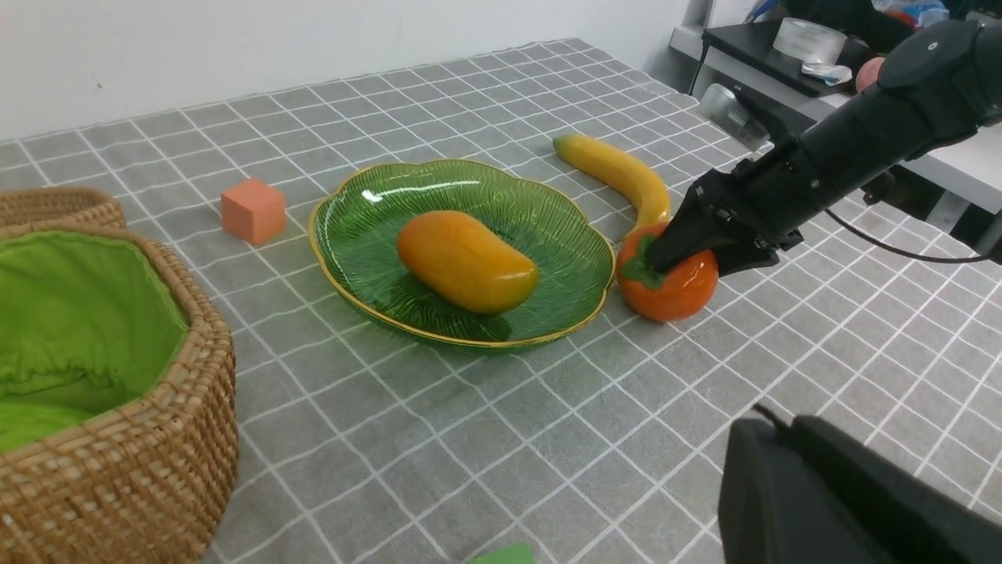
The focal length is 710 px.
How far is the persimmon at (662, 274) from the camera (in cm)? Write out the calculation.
Real size: about 8.3 cm
Edges: (621, 248), (706, 303)
Size in pixels = sqrt((706 - 621)^2 + (303 - 248)^2) = 101 px
Depth = focal length * real size / size in pixels = 710 * 8.3 / 101 = 58.3 cm
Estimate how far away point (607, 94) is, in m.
1.060
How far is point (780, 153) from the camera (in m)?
0.509
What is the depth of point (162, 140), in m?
0.716
